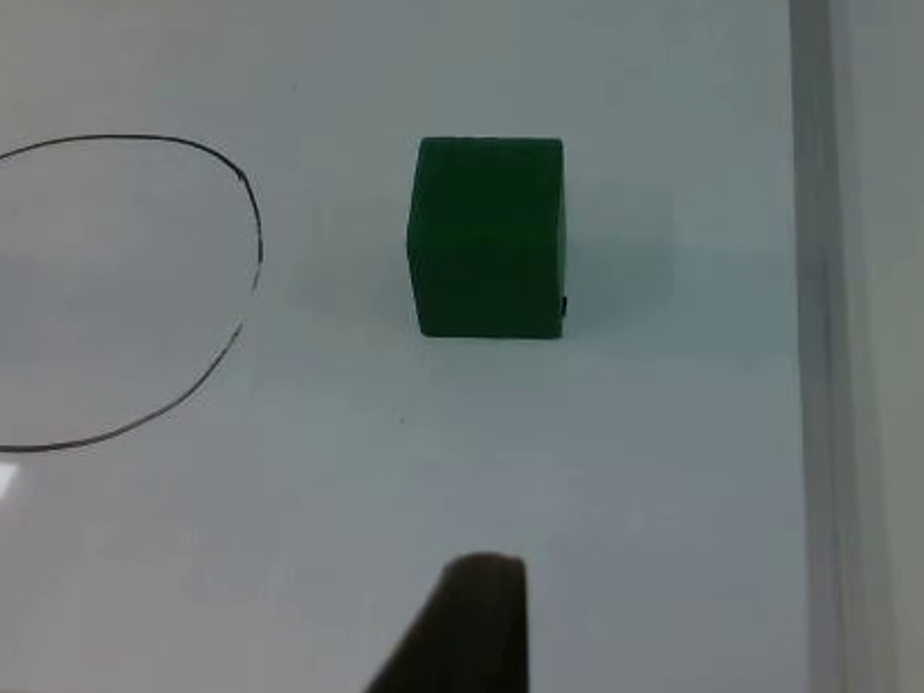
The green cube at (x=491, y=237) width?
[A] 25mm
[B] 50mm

B

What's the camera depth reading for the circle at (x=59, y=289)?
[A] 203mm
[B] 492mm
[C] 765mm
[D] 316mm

B

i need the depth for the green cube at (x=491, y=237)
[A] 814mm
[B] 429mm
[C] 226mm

B

